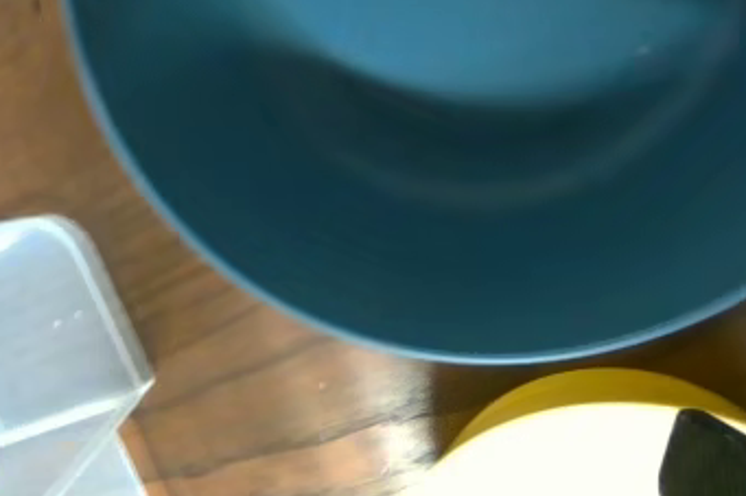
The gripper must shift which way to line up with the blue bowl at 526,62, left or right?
Right

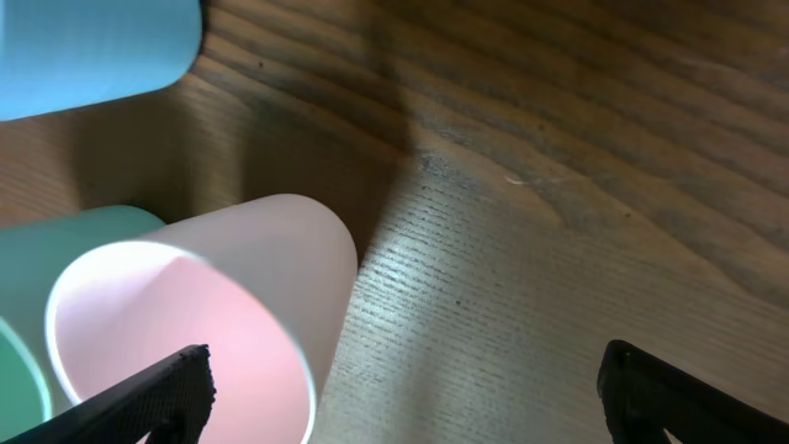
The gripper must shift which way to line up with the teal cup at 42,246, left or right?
Left

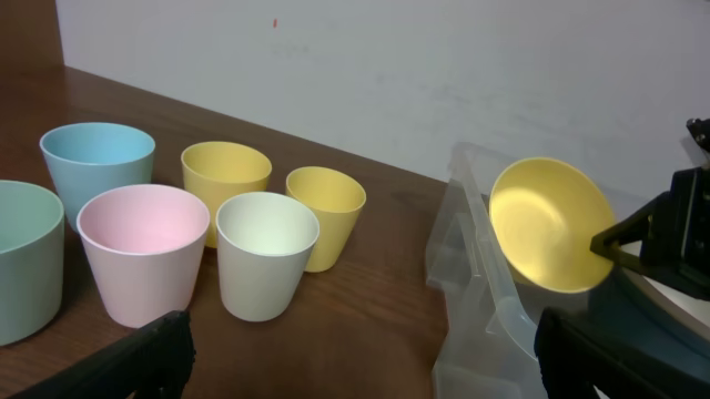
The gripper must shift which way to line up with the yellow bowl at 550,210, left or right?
Right

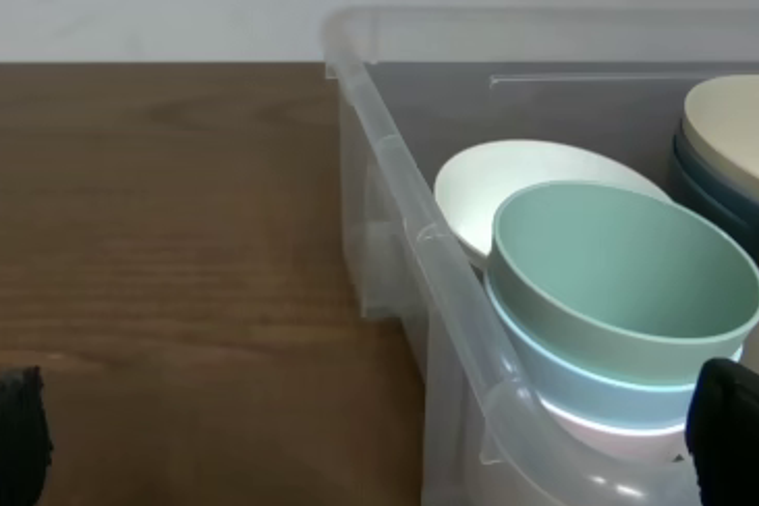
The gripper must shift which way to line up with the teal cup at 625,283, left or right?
Right

